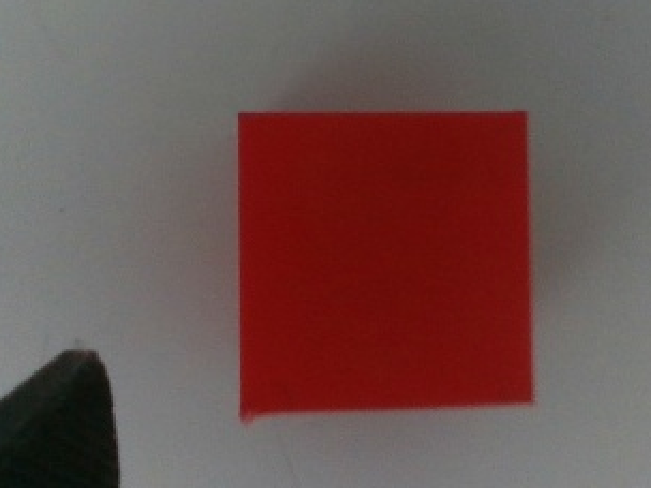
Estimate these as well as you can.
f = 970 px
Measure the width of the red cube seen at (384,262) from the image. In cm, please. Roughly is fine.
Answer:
5 centimeters
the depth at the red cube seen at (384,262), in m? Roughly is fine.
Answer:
0.15 meters
